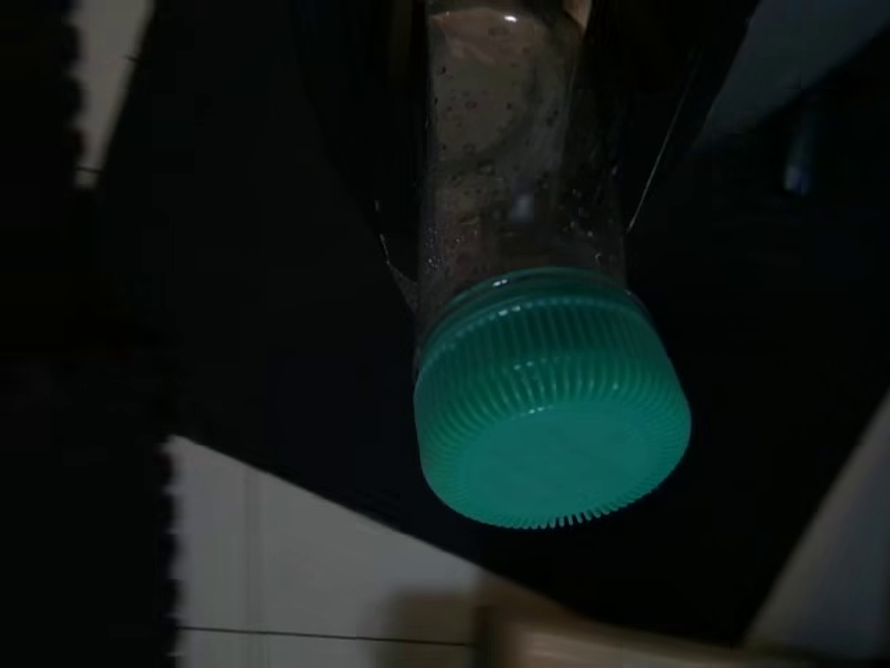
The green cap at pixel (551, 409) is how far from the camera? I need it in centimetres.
Approximately 5.9 centimetres.
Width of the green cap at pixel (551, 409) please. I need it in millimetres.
Approximately 31 millimetres.
